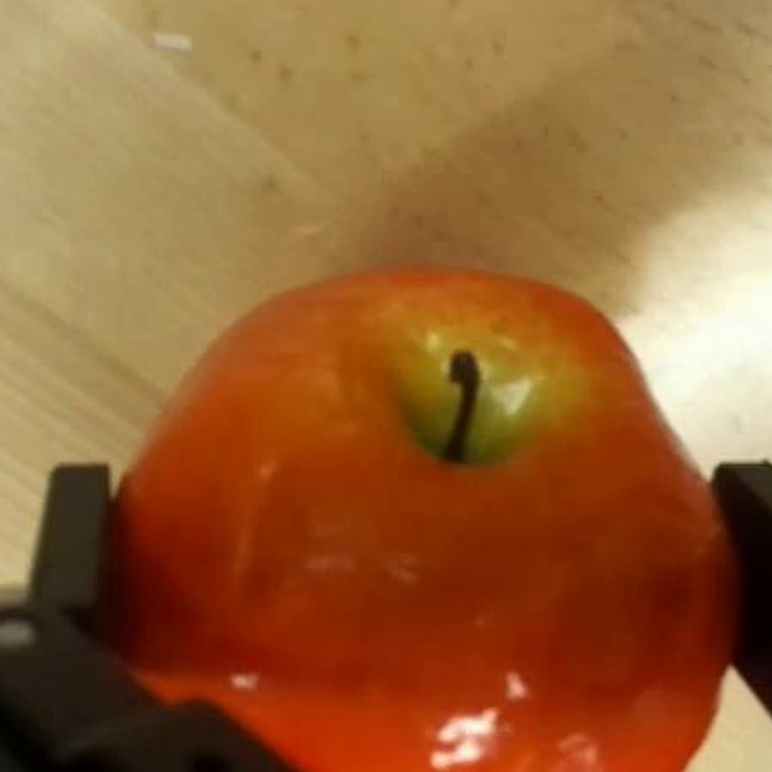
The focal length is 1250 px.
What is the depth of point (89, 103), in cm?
18.0
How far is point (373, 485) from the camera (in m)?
0.134
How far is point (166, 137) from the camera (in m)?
0.181
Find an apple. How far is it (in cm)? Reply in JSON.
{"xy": [462, 627], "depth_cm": 13.1}
